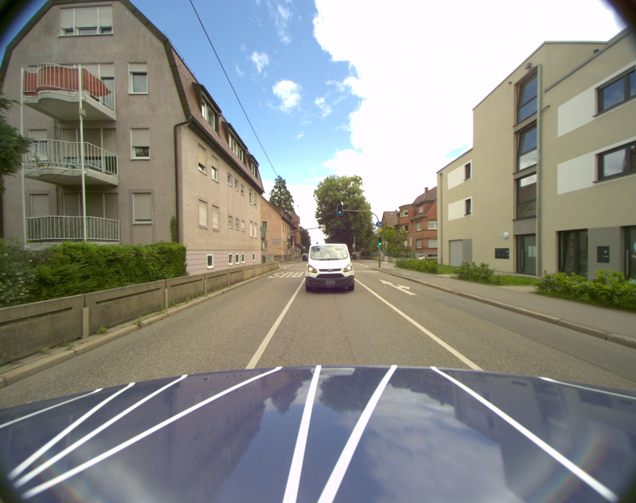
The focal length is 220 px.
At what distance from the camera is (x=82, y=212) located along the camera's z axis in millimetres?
9887

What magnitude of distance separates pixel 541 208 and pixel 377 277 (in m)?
9.45

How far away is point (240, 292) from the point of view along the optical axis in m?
10.2

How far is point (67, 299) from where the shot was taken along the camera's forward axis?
5.19 meters

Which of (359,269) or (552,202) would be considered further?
(359,269)

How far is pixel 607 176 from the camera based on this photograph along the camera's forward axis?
10.6 metres

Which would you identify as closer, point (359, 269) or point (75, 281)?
point (75, 281)

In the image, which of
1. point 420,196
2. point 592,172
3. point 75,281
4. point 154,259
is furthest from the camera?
point 420,196

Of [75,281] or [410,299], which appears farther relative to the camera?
[410,299]

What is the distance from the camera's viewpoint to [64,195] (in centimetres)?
982

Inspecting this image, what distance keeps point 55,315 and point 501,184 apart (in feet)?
66.9

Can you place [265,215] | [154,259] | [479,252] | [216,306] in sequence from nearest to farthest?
[216,306]
[154,259]
[479,252]
[265,215]

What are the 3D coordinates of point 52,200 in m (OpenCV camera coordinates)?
(-11.72, -2.36, 9.82)

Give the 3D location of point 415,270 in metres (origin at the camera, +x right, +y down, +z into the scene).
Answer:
(7.44, 1.30, 17.30)

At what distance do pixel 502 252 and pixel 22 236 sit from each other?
24.1m

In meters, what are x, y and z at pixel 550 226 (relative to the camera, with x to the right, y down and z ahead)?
(11.95, -1.42, 11.55)

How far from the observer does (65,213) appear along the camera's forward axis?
9875mm

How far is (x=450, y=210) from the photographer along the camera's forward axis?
67.2 ft

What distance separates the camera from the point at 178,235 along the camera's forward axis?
32.1 ft

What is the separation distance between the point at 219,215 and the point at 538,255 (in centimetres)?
1816

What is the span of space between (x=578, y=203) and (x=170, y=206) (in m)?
18.5

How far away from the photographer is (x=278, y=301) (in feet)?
26.3

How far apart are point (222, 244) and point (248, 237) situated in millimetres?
5044
